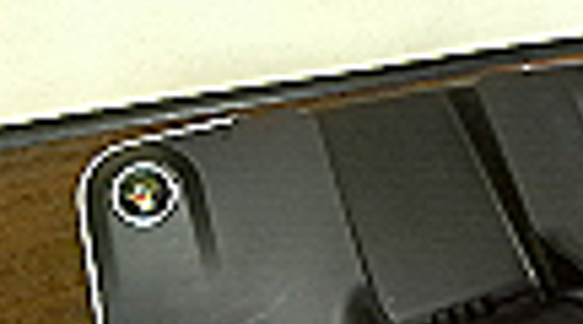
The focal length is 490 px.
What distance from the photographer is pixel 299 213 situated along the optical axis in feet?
1.502

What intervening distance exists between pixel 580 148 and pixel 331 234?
12.10 inches

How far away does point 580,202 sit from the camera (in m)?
0.504

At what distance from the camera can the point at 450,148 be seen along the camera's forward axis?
1.775 feet

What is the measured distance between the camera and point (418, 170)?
52.4cm

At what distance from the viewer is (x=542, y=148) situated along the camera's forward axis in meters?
0.516

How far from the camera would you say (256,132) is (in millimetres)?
478

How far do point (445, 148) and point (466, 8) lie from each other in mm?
474

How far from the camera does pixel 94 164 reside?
44.3 cm

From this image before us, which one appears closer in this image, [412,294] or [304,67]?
[412,294]

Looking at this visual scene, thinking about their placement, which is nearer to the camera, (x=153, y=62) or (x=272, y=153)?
(x=272, y=153)

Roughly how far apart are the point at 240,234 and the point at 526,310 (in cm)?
26.0

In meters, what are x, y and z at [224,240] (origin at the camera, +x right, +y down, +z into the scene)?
(-0.059, 0.070, 0.442)

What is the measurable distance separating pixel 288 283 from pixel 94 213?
0.176 m

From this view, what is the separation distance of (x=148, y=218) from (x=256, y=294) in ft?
0.372

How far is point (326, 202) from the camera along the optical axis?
1.522 feet

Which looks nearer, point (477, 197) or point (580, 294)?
point (580, 294)

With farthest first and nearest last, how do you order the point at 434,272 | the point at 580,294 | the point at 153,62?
the point at 153,62, the point at 434,272, the point at 580,294

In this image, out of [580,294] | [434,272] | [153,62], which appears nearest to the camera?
[580,294]

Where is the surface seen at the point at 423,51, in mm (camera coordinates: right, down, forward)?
(237, -198, 858)

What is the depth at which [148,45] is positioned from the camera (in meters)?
0.770

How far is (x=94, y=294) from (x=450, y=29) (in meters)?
0.736

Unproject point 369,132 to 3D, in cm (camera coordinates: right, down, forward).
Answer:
(8.7, -3.3, 53.5)
